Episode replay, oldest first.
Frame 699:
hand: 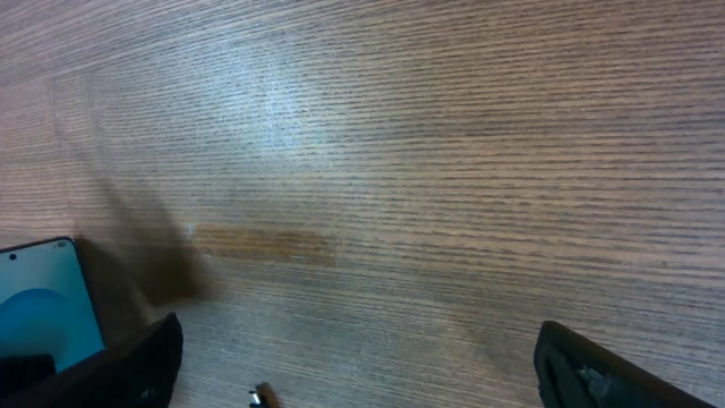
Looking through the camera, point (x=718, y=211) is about 119mm away.
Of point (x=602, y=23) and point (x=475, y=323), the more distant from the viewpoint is point (x=475, y=323).
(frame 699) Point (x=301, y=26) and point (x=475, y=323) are 148mm apart.
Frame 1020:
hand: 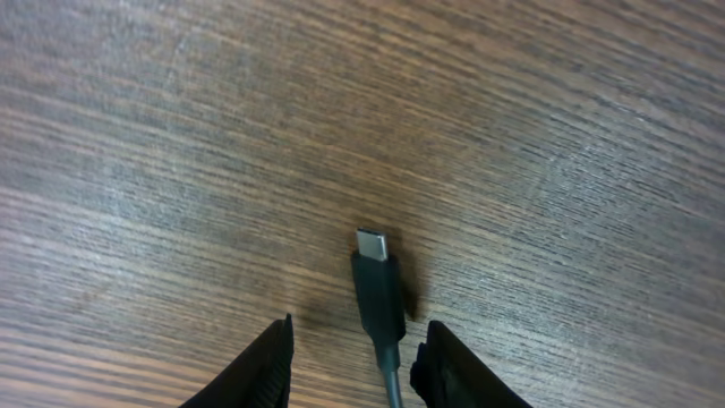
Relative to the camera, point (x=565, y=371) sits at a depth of 111mm.
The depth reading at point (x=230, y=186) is 87mm.
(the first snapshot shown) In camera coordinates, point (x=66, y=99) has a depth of 223mm.
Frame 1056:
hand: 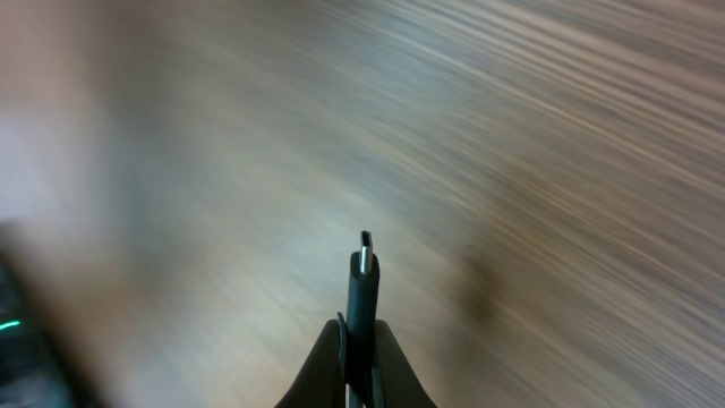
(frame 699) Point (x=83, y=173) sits 227mm from the camera.
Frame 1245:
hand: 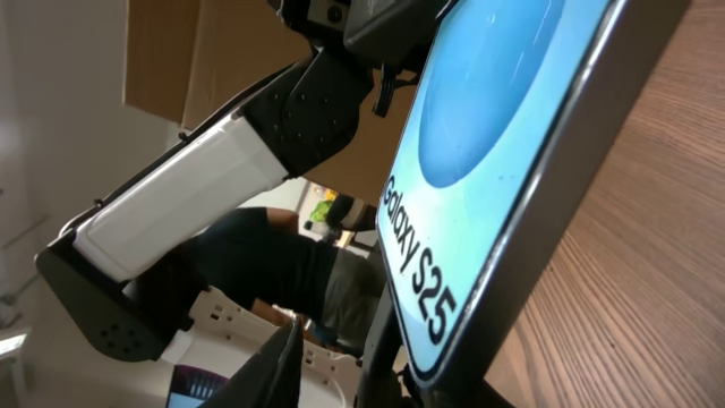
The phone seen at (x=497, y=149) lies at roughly 52mm from the camera.
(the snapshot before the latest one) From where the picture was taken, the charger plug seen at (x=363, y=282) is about 87mm away.
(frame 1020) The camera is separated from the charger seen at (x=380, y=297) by 94mm.
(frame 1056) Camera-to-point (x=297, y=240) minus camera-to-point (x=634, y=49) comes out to 69mm.
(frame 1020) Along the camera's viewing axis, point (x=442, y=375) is 76mm out.
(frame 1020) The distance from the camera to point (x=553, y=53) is 75mm.
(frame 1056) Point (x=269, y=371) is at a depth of 173mm.
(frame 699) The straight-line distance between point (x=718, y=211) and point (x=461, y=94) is 93mm.
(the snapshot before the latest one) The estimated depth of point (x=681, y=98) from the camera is 76mm.
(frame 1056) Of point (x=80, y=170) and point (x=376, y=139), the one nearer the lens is point (x=376, y=139).
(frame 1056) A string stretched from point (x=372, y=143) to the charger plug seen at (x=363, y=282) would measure 52mm.
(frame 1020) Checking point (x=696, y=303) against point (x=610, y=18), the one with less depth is point (x=610, y=18).
